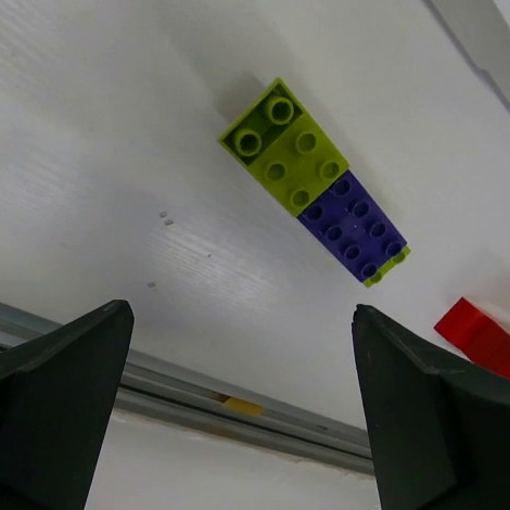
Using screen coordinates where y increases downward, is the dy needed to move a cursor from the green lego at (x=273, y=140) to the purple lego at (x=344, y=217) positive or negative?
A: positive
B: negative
A: positive
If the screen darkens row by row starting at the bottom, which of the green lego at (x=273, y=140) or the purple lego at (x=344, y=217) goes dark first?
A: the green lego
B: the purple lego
B: the purple lego
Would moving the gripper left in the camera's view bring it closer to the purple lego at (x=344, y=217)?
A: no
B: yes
A: no
